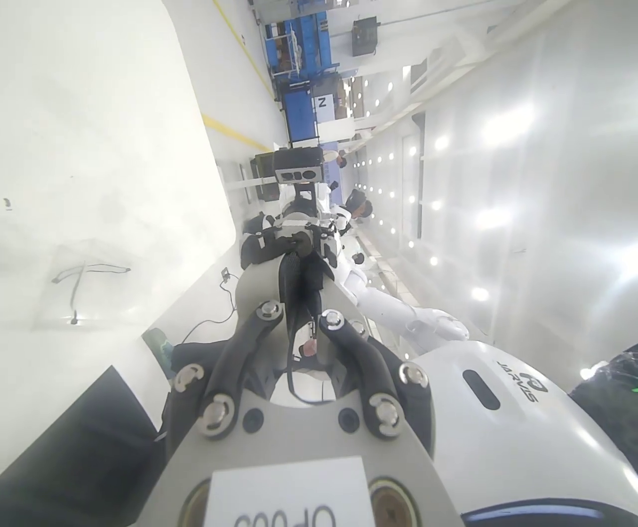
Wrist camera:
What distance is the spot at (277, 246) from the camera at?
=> 5.3in
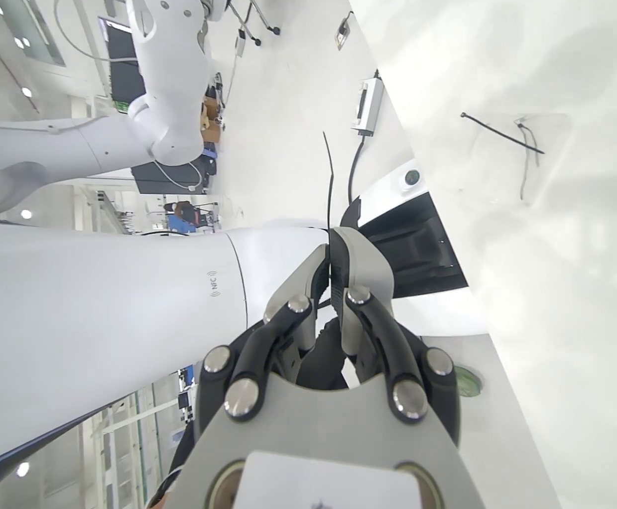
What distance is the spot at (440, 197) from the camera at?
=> 12.3in
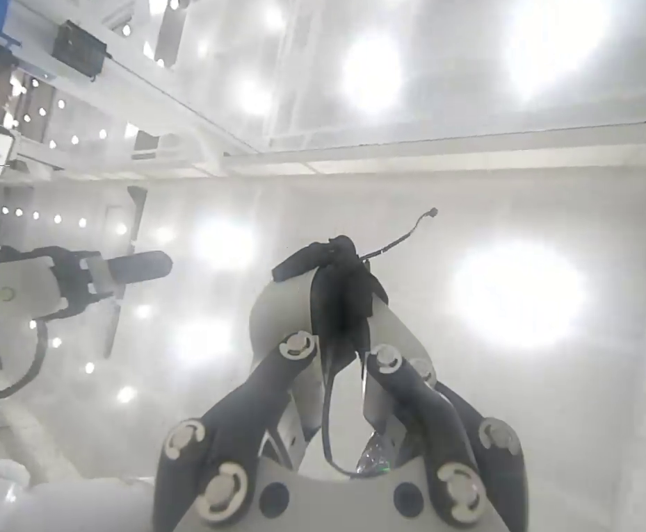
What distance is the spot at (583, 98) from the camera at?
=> 152.0in
